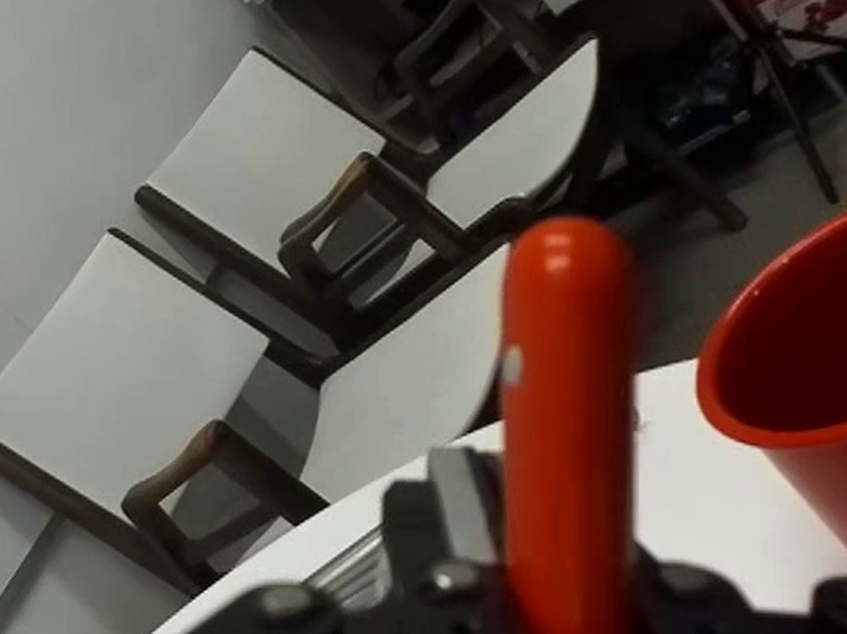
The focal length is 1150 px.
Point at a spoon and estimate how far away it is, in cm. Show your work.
Position in the image: (569, 376)
Opposite edges: (504, 500), (632, 500)
Size in pixels = 632 - 504 = 128 px
Real size ≈ 1.3 cm
Depth = focal length · real size / size in pixels = 1150 · 1.3 / 128 = 11.7 cm
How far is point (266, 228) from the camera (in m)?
2.12
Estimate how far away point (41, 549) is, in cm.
170.4
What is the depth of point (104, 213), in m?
2.03
